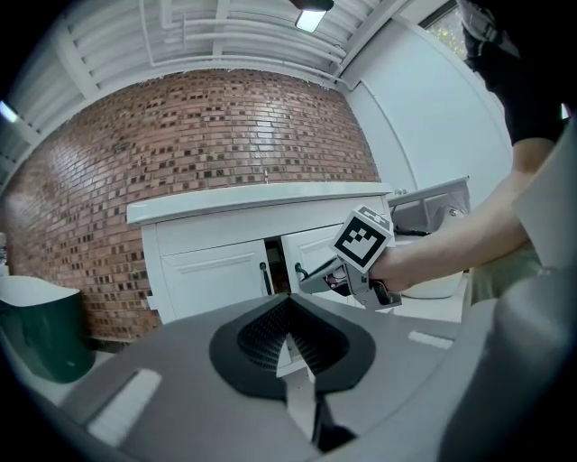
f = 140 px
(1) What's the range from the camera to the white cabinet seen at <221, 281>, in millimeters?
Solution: The distance from the camera to the white cabinet seen at <221, 281> is 333 millimeters.
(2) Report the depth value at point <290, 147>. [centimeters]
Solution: Measured from the camera, point <290, 147> is 99.6 centimeters away.
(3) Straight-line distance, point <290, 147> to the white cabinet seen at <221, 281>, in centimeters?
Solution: In the real scene, point <290, 147> and the white cabinet seen at <221, 281> are separated by 105.0 centimeters, point to point.
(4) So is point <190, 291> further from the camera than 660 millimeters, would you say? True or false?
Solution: false
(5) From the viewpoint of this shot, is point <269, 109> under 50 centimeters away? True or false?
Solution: false
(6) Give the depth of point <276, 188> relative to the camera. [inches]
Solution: Seen from the camera, point <276, 188> lies at a depth of 14.4 inches.
